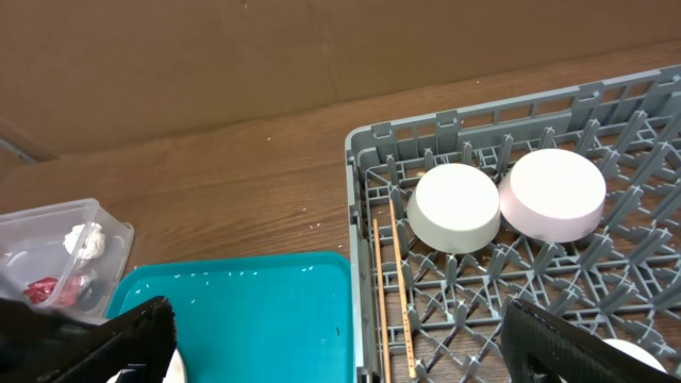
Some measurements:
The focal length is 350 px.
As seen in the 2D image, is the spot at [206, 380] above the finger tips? no
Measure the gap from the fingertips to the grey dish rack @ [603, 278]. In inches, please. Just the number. 17.3
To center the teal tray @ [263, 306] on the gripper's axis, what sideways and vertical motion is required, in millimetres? left by 111, down by 294
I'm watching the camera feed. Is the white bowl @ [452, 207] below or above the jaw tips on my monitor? above
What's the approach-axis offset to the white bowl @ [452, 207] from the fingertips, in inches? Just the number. 11.6
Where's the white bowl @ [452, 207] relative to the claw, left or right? right
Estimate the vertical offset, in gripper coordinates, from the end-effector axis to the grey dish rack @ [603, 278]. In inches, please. down by 7.4
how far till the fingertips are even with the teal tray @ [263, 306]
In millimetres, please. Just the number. 315
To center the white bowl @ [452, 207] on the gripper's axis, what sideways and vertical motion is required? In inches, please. right by 5.3, down by 4.7
